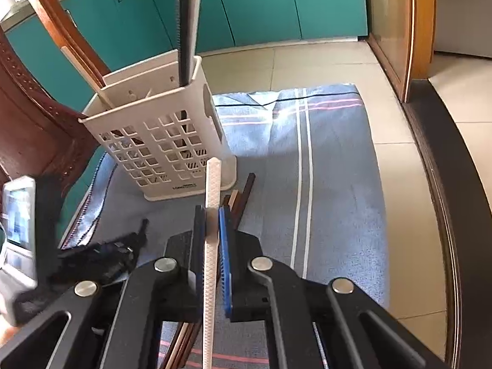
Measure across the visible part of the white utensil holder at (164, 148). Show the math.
True size ~ 18.0 cm
Opposite edges: (132, 65), (178, 197)
Size in pixels = sqrt((178 - 132)**2 + (197 - 65)**2) = 140 px
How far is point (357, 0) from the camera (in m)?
1.106
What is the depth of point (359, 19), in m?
1.184
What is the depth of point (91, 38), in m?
0.984
